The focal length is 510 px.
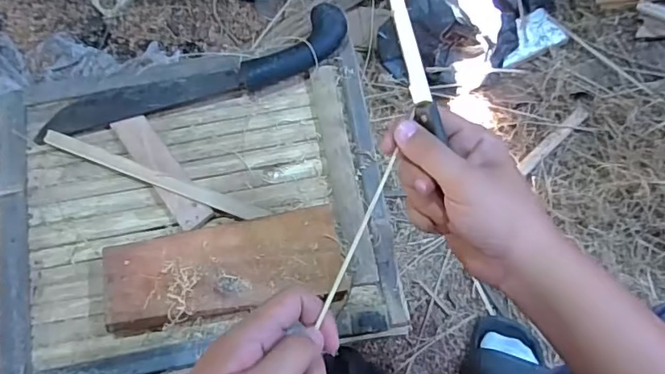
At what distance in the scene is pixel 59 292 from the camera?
0.516m

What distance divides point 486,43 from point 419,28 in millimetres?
135

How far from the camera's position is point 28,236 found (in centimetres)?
53.3

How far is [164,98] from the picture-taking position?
57.7cm

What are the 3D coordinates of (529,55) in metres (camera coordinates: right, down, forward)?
(0.383, -0.256, 0.998)

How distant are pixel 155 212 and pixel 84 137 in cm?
12.0

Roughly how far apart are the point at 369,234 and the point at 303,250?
0.077 metres

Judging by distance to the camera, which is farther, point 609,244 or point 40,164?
point 609,244

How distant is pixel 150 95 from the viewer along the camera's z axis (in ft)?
1.898

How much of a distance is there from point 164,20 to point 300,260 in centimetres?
77.2

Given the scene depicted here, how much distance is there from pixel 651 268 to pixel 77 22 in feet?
3.836

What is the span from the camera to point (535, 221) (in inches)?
13.21

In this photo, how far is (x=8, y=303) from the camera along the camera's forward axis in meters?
0.502

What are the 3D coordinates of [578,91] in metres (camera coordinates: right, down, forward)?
(0.467, -0.181, 0.974)

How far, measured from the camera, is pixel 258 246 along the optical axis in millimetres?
506

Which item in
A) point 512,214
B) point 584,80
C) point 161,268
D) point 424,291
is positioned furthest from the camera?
point 584,80

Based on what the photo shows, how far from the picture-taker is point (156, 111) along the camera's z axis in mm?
578

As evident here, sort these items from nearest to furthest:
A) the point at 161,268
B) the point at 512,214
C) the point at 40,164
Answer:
the point at 512,214 < the point at 161,268 < the point at 40,164

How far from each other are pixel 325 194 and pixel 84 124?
0.919 feet

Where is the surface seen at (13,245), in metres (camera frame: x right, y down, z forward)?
(-0.324, 0.059, 0.521)

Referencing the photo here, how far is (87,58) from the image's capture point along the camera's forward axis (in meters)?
0.983

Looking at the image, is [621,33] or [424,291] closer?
[424,291]

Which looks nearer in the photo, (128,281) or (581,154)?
(128,281)
